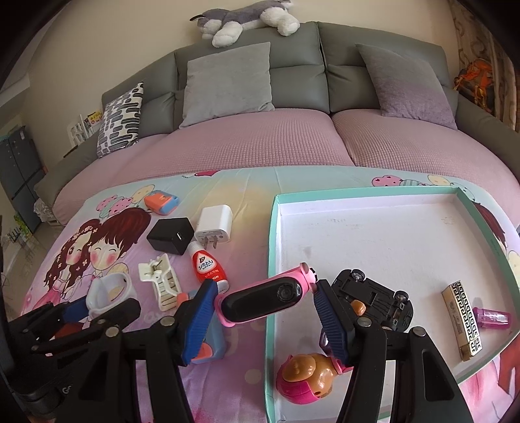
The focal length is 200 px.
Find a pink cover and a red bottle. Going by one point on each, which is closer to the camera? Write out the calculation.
Pink cover: pixel (376, 141), depth ~ 40.1 cm
Red bottle: pixel (206, 267), depth ~ 19.5 cm
Comparison: 19.5 < 40.1
Closer: red bottle
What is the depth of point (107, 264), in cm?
24.3
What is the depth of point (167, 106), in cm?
85.2
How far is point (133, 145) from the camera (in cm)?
80.6
